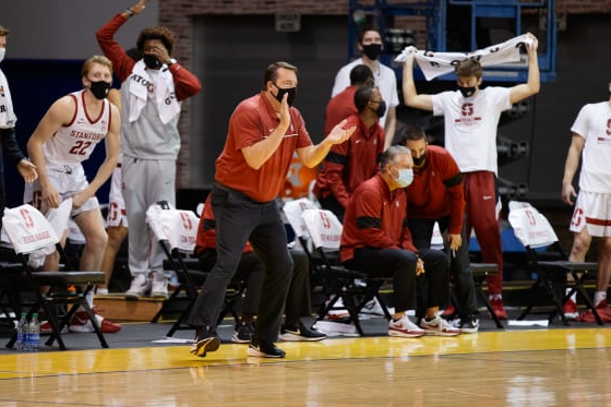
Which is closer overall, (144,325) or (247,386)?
(247,386)

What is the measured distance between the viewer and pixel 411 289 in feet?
62.6

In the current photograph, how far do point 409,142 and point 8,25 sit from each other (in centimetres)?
1570

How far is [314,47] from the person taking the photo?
36.2m

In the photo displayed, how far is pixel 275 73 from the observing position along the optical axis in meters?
15.8

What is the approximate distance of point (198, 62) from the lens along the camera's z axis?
36.5 metres

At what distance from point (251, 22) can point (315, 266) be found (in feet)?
48.5

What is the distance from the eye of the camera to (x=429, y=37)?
2716 cm

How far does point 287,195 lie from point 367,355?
16742 millimetres

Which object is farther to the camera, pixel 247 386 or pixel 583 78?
pixel 583 78

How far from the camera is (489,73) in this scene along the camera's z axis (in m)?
25.6

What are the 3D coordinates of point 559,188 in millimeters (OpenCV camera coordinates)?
(3420, -206, 35527)

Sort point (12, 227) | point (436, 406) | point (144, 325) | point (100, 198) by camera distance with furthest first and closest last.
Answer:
point (100, 198) > point (144, 325) > point (12, 227) > point (436, 406)

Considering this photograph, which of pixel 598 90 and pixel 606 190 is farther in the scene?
pixel 598 90

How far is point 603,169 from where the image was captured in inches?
923

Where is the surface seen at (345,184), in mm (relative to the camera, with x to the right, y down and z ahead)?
(332, -155, 21992)

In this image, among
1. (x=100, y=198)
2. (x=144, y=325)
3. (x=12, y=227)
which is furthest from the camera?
(x=100, y=198)

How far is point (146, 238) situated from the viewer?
828 inches

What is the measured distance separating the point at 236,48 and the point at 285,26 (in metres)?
0.83

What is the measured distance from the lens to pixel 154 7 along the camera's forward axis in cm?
3538

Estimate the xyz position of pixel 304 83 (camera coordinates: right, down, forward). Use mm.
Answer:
(-8, -1655, 36325)

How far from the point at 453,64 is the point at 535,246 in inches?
86.5

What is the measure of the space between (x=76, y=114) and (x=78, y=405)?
7276mm
